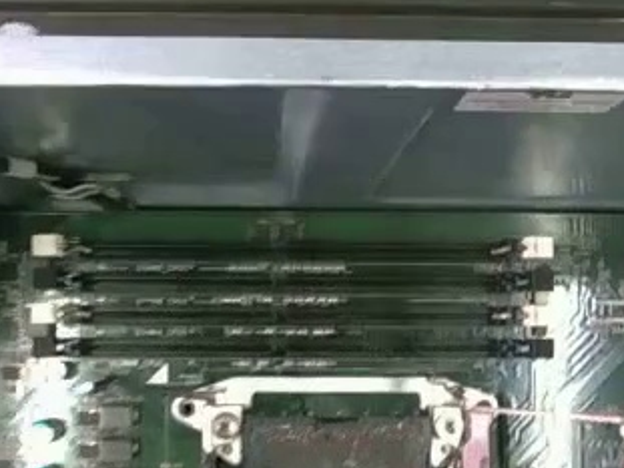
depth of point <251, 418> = 24 cm
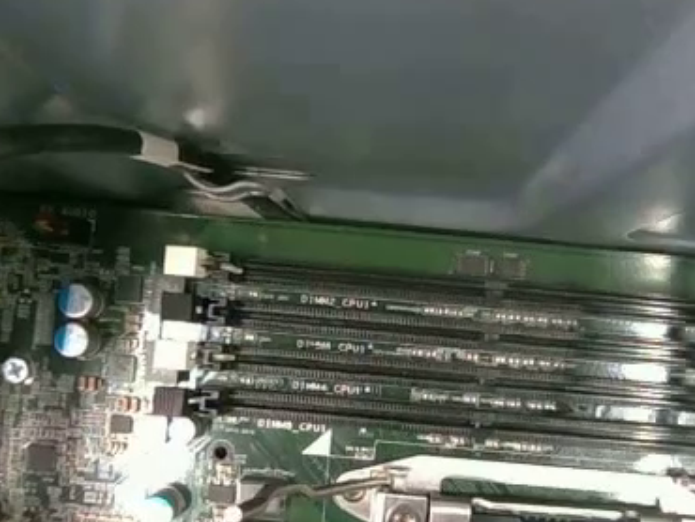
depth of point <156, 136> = 14 cm
